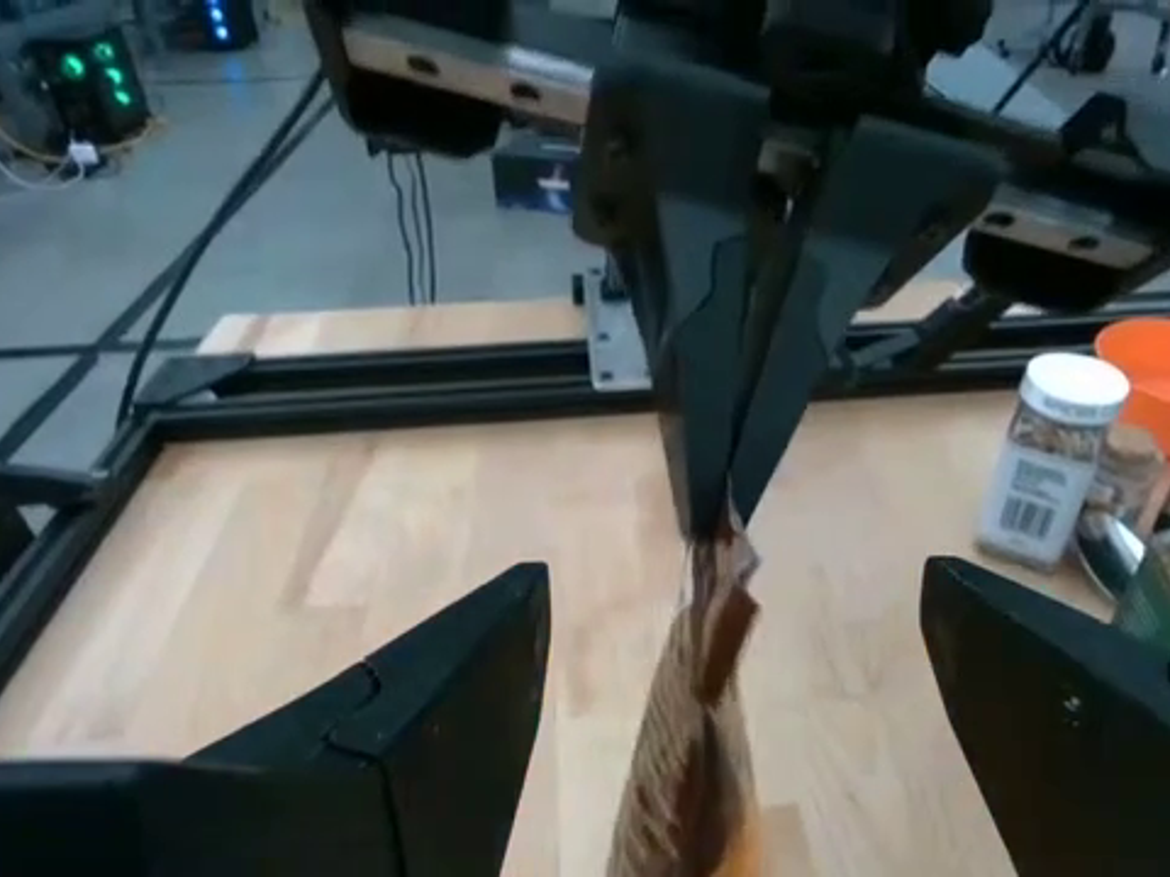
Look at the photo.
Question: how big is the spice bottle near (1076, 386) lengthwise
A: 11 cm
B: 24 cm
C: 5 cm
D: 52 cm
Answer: A: 11 cm

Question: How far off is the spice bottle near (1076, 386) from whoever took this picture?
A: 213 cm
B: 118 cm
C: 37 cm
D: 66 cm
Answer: C: 37 cm

